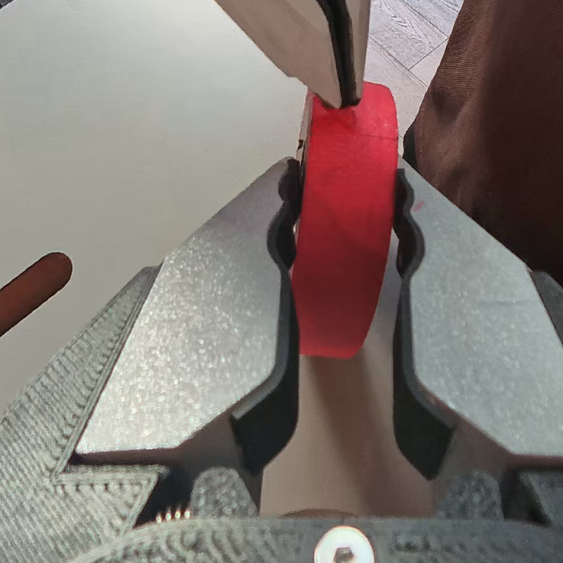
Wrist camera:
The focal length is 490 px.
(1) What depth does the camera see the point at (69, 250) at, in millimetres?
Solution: around 253 mm
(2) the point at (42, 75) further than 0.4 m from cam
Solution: no
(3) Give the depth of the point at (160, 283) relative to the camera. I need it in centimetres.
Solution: around 9.5 cm
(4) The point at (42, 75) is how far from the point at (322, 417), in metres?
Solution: around 0.238 m
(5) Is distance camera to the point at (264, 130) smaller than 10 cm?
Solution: no
